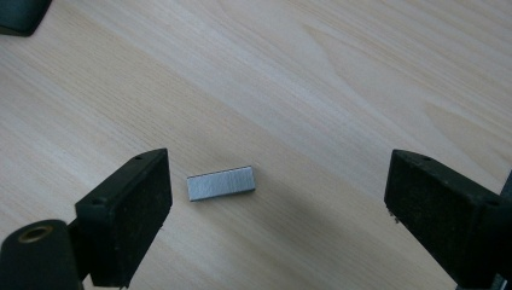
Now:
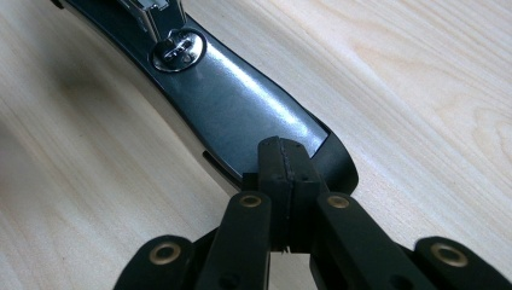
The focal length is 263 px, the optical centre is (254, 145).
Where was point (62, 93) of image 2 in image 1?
out of view
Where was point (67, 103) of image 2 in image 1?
out of view
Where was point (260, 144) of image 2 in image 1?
out of view
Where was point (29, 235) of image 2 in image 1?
out of view
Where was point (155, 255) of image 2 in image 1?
on the gripper
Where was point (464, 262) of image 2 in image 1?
on the gripper
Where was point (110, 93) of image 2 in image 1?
out of view
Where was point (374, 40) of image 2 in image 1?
out of view
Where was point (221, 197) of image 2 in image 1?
out of view
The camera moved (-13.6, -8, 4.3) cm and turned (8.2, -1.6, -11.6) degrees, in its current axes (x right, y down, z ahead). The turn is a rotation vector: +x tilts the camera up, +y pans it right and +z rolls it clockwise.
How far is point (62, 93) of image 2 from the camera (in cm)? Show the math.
In image 1: out of view, so can't triangulate
Estimated depth ≈ 14.0 cm
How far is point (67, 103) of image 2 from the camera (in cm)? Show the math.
In image 1: out of view, so can't triangulate
Estimated depth ≈ 13.8 cm
